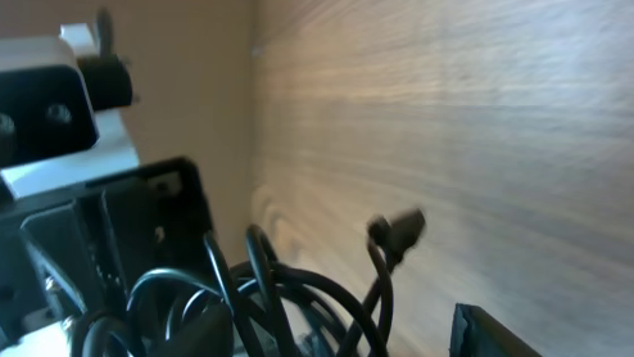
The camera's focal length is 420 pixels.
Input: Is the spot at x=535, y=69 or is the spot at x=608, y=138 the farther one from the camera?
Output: The spot at x=535, y=69
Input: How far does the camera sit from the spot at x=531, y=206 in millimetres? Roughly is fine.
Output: 257 millimeters
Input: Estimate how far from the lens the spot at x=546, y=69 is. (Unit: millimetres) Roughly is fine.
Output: 242 millimeters
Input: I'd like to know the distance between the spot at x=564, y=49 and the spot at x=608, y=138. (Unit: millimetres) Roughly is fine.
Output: 59 millimeters
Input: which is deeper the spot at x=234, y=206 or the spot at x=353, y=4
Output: The spot at x=234, y=206
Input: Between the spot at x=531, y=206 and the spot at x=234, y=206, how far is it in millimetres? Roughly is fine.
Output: 791 millimeters
